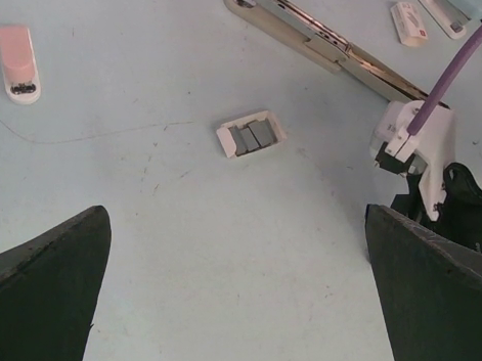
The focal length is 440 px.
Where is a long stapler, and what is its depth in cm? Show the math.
Position in the image: (256, 3)
Edge pixels: (314, 61), (334, 31)
Size in pixels = sqrt((334 - 314)^2 + (61 - 31)^2) = 36 px
True size: about 3.8 cm
Depth = focal length * true size / size in pixels = 440 * 3.8 / 36 = 46.4 cm
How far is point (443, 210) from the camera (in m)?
0.31
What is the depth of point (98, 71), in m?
0.41
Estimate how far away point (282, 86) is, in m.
0.47
